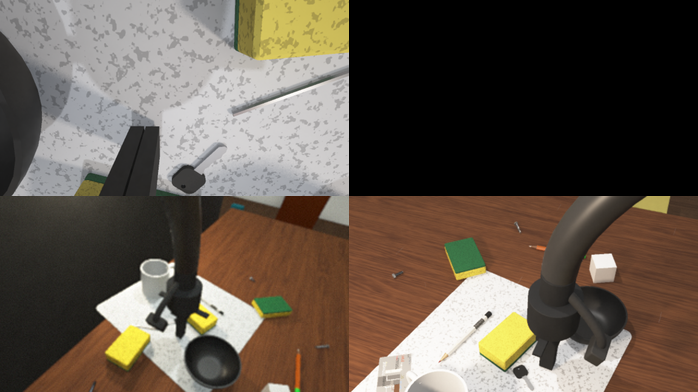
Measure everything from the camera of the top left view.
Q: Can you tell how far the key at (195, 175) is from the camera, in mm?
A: Maybe 132 millimeters.
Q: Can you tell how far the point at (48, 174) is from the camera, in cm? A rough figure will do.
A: 14 centimeters or so.
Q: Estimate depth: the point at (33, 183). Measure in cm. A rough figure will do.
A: Roughly 15 centimeters from the viewpoint.
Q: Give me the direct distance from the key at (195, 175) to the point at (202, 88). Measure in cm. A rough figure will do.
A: Approximately 7 centimeters.
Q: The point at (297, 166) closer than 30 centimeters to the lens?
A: yes
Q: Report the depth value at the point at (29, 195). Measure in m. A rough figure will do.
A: Its depth is about 0.15 meters.
